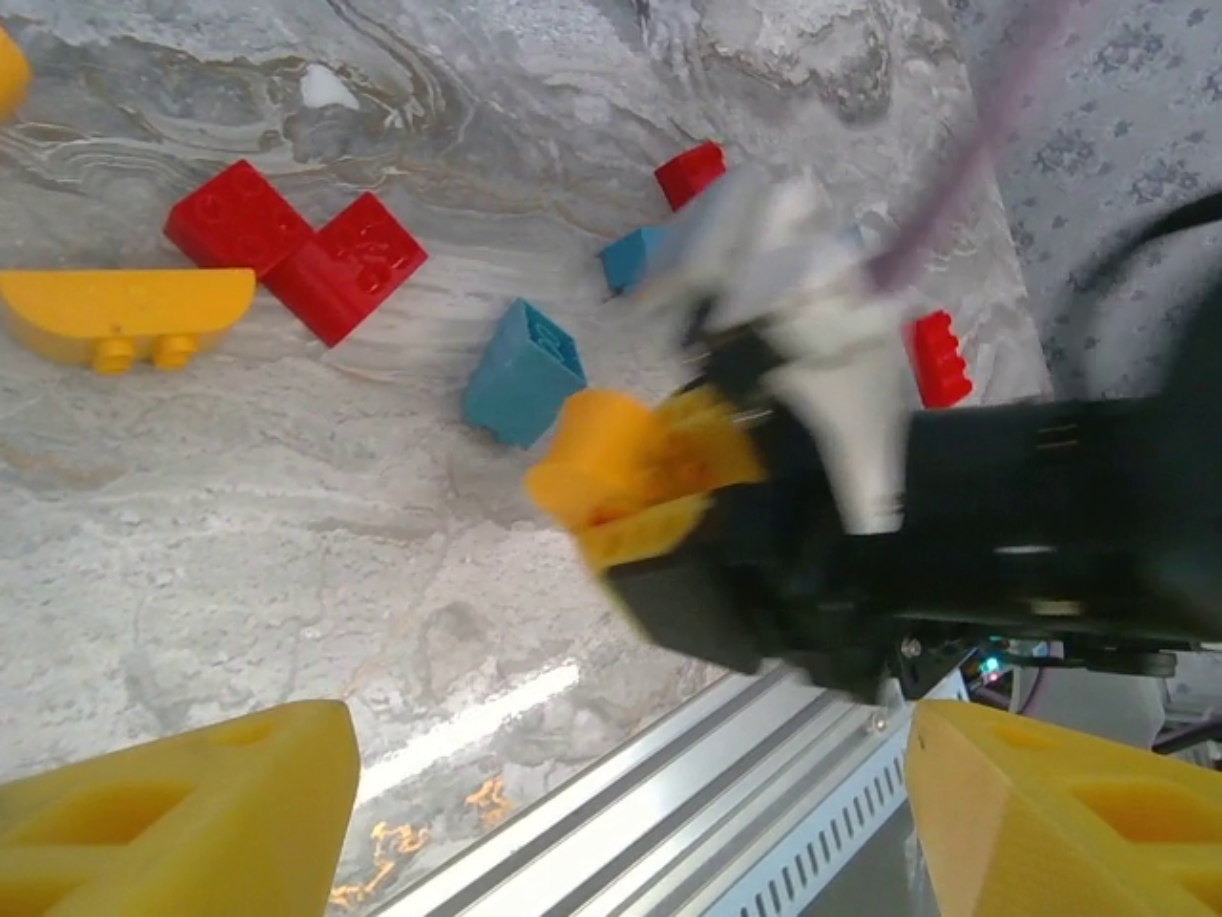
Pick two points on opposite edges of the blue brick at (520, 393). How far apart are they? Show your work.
True size: about 5.3 cm
Endpoints: (498, 436), (556, 327)
Size in the image = sqrt((556 - 498)^2 + (436 - 327)^2) = 123 px
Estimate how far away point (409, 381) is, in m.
0.291
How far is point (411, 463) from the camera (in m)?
0.287
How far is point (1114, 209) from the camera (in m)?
0.657
